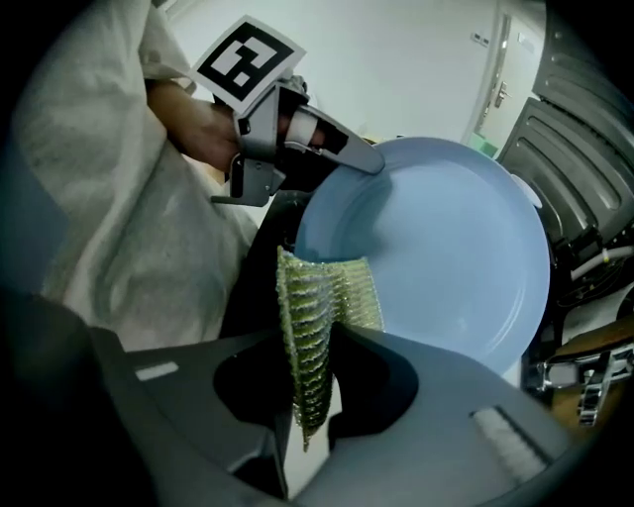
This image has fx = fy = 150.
**How far does the camera sit from point (415,152)? Tell me briefly.**
I'd estimate 0.129 m.

**In terms of distance from the camera, does point (304,114) exceed point (354,191)? True or false?**
False.

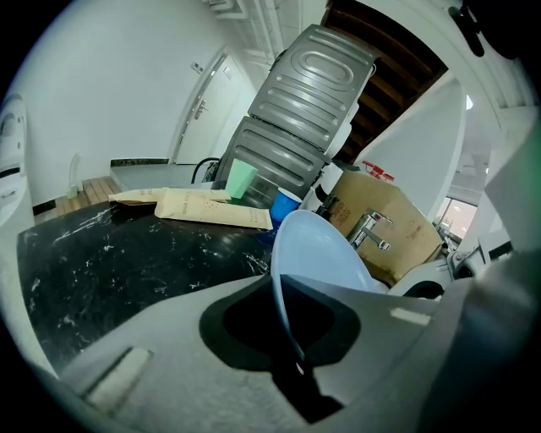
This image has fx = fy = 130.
**How far does the camera sit from the grey ribbed panel at (303,111)? Tell me briefly.**
I'd estimate 0.525 m.

**In terms of distance from the camera, does the faucet at (367,230) exceed point (185,151)? True or false?**
False.

